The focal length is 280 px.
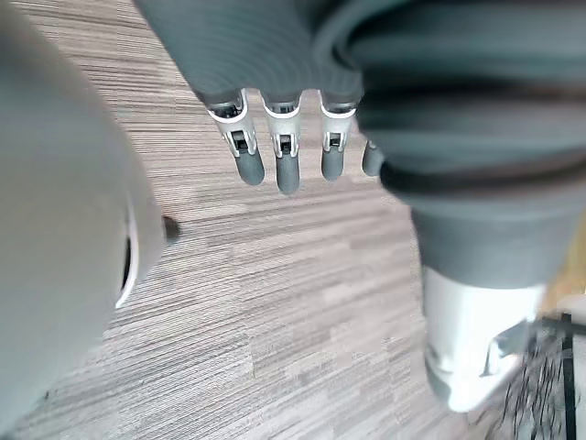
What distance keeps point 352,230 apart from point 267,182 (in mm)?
262

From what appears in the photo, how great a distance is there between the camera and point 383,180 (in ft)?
0.182

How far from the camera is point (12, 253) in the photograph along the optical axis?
7.3 centimetres

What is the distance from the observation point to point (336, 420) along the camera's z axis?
69.7cm

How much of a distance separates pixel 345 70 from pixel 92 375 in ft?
1.944

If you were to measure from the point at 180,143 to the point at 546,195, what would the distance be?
570 millimetres

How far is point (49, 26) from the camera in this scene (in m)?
0.427

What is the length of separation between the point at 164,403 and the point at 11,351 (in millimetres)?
501

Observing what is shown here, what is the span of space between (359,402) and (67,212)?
828 millimetres

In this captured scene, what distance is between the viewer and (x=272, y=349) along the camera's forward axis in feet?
2.015

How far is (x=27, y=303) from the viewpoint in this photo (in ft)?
0.357

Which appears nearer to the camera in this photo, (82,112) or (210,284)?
(82,112)

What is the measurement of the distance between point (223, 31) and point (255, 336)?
610 mm

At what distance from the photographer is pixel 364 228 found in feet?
2.476

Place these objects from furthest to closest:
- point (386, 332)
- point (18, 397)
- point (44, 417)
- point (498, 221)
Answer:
point (386, 332), point (44, 417), point (18, 397), point (498, 221)

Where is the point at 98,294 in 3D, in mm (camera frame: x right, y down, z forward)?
(-101, 33, 138)

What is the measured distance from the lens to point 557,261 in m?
0.045

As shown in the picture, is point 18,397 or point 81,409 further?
point 81,409

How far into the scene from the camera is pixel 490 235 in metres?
0.047

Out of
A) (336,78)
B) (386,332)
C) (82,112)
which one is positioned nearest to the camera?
(336,78)

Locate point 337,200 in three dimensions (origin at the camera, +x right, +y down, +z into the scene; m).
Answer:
(0.091, -0.073, 0.708)

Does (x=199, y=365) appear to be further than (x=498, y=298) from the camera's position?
Yes

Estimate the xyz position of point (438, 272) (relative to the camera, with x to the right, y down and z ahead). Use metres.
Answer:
(0.027, 0.009, 0.056)
